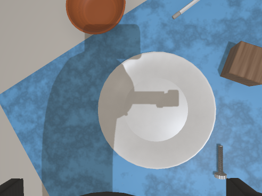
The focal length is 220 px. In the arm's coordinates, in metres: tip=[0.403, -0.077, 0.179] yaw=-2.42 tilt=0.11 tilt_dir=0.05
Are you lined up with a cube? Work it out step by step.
Cube: pixel (247, 64)
Where the gripper would land: (149, 129)
Gap right in the image ≈ 0.147 m
Gap up in the image ≈ 0.101 m
Image right, in the arm's axes = (cos(yaw), sin(yaw)) = (cos(-2.42), sin(-2.42)) = (-0.751, -0.661)
Image up, in the arm's axes = (-sin(yaw), cos(yaw)) = (0.661, -0.751)
Move = gap right × image right + gap up × image up = 0.147 × (-0.751, -0.661) + 0.101 × (0.661, -0.751) = (-0.044, -0.173) m
Goal = tip + move = (0.403, -0.077) + (-0.044, -0.173) = (0.359, -0.250) m
Distance to move = √((-0.044)² + (-0.173)²) = 0.179 m
Lined up (within 0.02 m)? 0.179 ≥ 0.02, so no
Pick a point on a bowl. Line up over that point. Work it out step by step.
Bowl: pixel (95, 3)
Where the gripper would land: (149, 129)
Gap right in the image ≈ -0.093 m
Gap up in the image ≈ 0.227 m
Image right, in the arm's axes = (cos(yaw), sin(yaw)) = (cos(-2.42), sin(-2.42)) = (-0.751, -0.661)
Image up, in the arm's axes = (-sin(yaw), cos(yaw)) = (0.661, -0.751)
Move = gap right × image right + gap up × image up = -0.093 × (-0.751, -0.661) + 0.227 × (0.661, -0.751) = (0.220, -0.109) m
Goal = tip + move = (0.403, -0.077) + (0.220, -0.109) = (0.623, -0.186) m
Distance to move = √(0.220² + (-0.109)²) = 0.246 m
Already lined up (within 0.02 m)? 0.246 ≥ 0.02, so no
